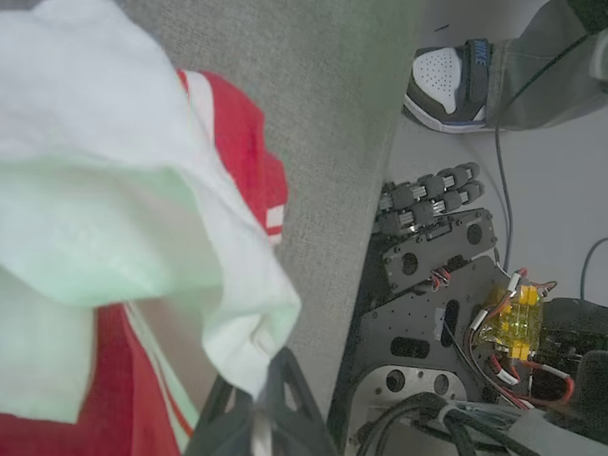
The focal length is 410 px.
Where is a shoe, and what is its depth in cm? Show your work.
Location: (452, 69)
Opposite edges: (444, 132), (449, 47)
Apparent span = sqrt((449 - 444)**2 + (132 - 47)**2) = 85 px
Real span ~ 12.4 cm
Distance from the camera = focal length * real span / apparent span = 410 * 12.4 / 85 = 59.8 cm
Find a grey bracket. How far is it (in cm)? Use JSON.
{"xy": [463, 239], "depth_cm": 46.1}
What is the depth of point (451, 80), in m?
0.62
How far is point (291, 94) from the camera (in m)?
0.19
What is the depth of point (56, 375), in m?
0.13
